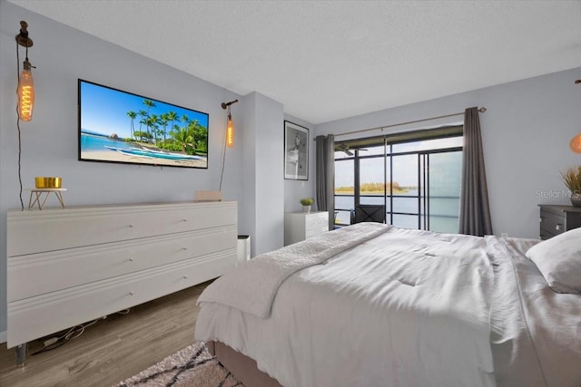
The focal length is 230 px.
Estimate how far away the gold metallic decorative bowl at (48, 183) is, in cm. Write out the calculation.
Endpoints: (34, 182), (61, 182)
Actual size ≈ 19.7 cm
Apparent size = 61 − 34 = 27 px
Depth = focal length × actual size ÷ apparent size = 230 × 19.7 ÷ 27 = 167.8 cm
